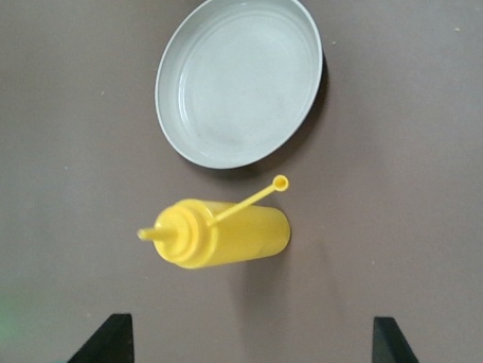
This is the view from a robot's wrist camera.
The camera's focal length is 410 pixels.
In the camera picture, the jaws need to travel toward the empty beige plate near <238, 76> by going up.
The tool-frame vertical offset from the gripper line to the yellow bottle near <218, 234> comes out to 4 mm up.
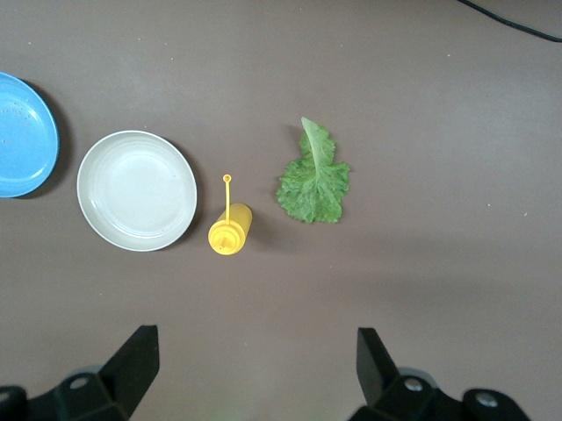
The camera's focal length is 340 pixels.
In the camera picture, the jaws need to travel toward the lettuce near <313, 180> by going up.
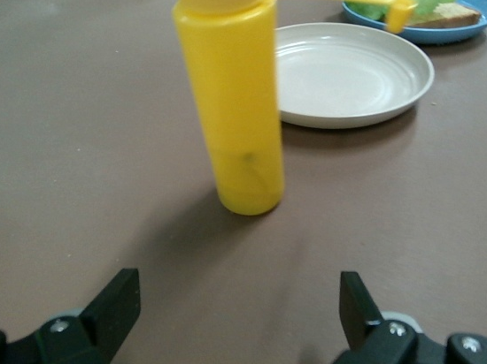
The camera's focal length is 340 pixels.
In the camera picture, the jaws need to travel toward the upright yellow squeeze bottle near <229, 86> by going up.
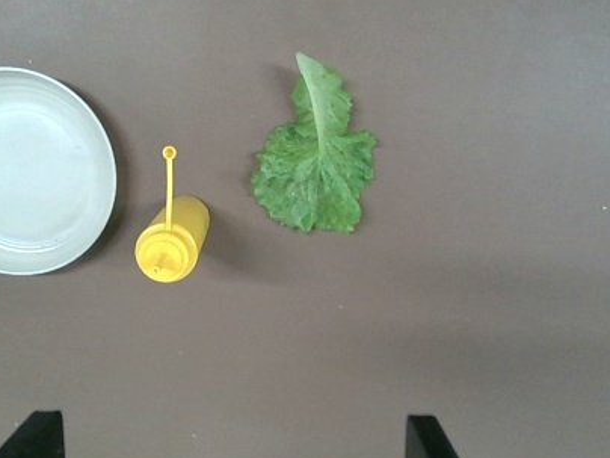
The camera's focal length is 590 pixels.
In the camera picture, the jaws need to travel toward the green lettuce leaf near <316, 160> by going up.
